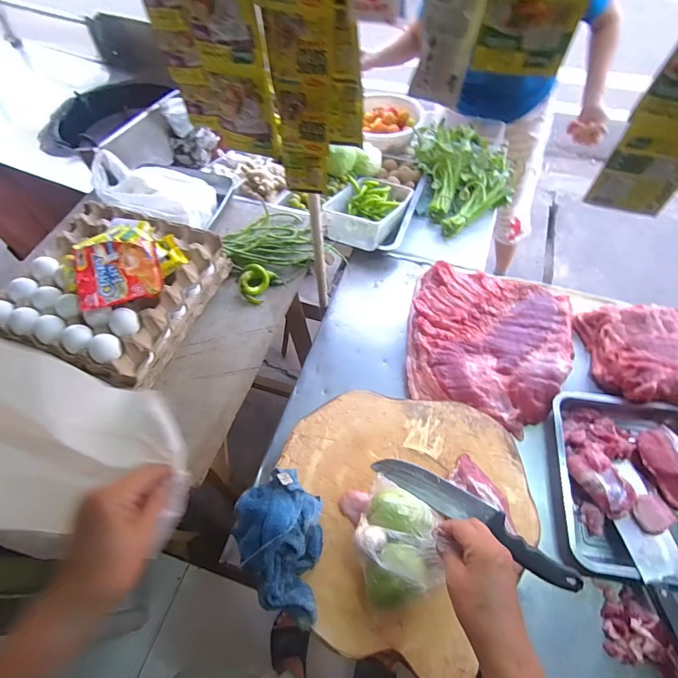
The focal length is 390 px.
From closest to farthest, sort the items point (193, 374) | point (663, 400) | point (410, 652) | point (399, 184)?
point (410, 652) → point (193, 374) → point (663, 400) → point (399, 184)

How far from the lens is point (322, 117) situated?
489 mm

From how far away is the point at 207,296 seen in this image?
2.347 ft

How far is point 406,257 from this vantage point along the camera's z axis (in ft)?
3.350

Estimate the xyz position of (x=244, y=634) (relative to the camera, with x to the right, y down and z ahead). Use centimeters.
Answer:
(-29.7, 93.4, 122.9)

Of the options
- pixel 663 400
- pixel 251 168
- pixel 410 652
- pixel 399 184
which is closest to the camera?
pixel 410 652

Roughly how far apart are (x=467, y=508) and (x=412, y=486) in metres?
0.087

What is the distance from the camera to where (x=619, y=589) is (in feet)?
2.033

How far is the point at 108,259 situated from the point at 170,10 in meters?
0.349

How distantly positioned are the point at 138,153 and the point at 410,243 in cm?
72.9

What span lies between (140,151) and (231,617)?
1.391m

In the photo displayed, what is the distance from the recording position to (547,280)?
198.2 centimetres

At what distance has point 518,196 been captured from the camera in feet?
4.818

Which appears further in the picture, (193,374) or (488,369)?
(488,369)

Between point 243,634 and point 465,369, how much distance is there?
1134 millimetres

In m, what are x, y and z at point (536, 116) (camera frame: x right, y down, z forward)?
(0.642, -0.723, 1.238)

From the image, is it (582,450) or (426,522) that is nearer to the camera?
(426,522)

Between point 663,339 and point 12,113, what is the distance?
7.272 ft

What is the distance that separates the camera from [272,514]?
0.539m

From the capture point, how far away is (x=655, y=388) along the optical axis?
0.710 meters

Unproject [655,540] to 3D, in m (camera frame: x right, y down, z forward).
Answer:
(0.526, 0.334, 0.633)

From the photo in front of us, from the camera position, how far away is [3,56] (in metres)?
1.422

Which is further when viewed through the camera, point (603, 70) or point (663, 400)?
point (603, 70)
